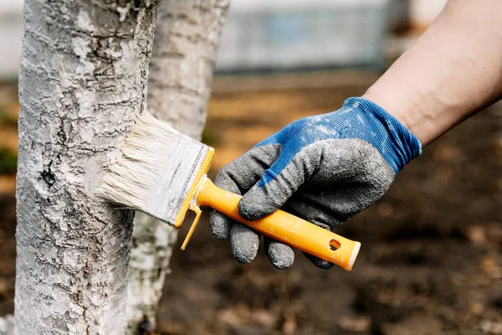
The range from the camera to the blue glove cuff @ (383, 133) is 69.4 cm.
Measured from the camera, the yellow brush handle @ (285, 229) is 65.2 cm away.
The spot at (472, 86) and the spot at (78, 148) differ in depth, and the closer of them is the spot at (78, 148).
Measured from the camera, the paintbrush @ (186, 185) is 62.3 cm away.
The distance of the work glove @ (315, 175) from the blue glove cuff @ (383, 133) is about 7.3 cm.
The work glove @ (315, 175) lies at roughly 68.0 cm from the camera.
